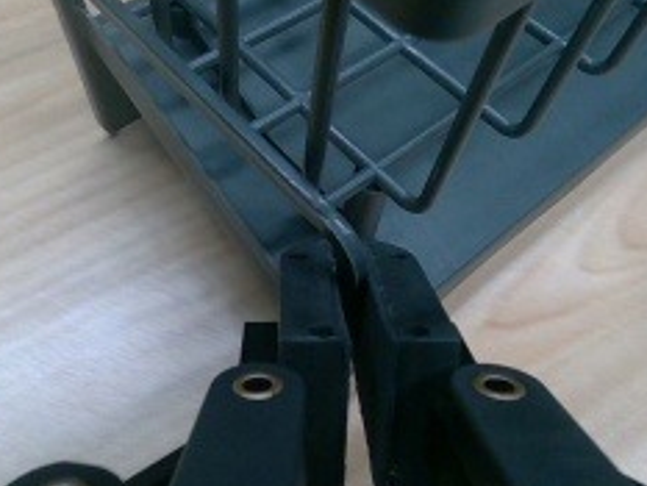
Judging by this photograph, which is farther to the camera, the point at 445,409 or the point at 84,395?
the point at 84,395

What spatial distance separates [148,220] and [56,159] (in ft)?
0.105

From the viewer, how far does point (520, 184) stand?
0.146 meters

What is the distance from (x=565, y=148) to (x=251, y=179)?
3.31 inches

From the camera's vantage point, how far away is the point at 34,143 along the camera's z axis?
0.157m

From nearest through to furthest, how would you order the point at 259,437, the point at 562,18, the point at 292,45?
the point at 259,437, the point at 292,45, the point at 562,18

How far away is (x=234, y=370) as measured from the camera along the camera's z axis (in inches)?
2.72

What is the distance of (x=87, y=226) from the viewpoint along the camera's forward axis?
0.481 ft

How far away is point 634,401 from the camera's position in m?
0.138

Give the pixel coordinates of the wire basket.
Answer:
[417, 104]

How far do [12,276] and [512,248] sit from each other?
0.123m

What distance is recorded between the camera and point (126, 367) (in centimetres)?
13.0

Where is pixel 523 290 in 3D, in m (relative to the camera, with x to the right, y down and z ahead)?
(0.048, 0.012, 0.150)

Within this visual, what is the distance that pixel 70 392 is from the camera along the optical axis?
126mm

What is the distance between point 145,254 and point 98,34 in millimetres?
51

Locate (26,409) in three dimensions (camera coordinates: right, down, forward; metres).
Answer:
(-0.063, 0.035, 0.123)

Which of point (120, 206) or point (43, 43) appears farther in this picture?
point (43, 43)

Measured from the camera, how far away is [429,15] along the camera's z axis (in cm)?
5.5
